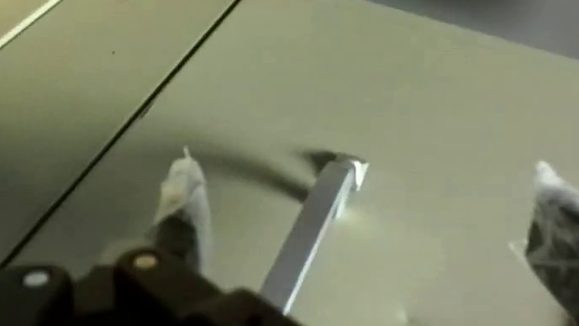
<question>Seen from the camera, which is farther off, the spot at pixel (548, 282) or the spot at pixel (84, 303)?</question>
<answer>The spot at pixel (548, 282)</answer>
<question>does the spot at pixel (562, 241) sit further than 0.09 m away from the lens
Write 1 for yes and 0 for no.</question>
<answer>1</answer>
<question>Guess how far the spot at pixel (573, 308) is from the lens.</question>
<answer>0.146 m</answer>
